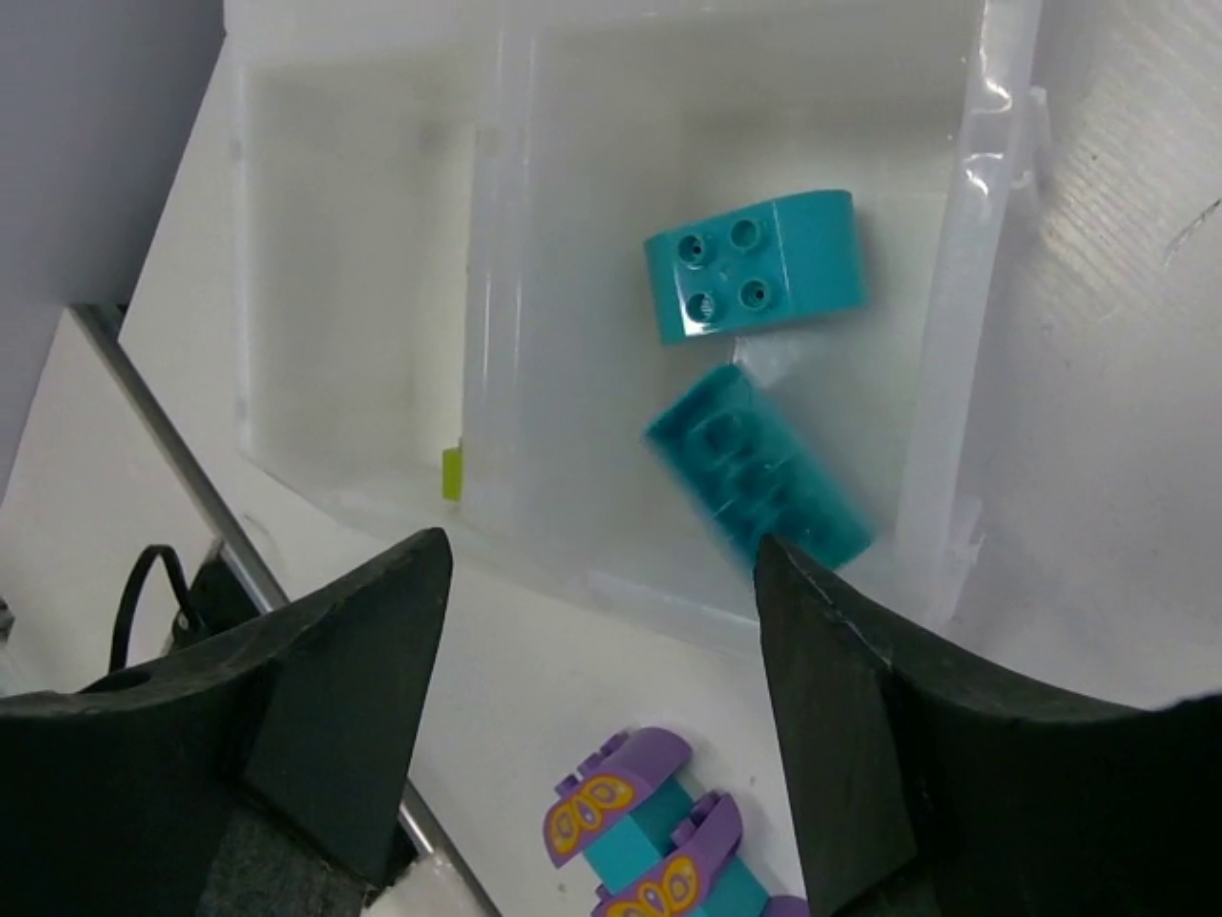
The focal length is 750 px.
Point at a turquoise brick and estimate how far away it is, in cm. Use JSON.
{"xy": [631, 849], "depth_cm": 26.6}
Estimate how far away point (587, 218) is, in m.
0.206
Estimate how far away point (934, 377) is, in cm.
14.8
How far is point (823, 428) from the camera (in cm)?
23.6
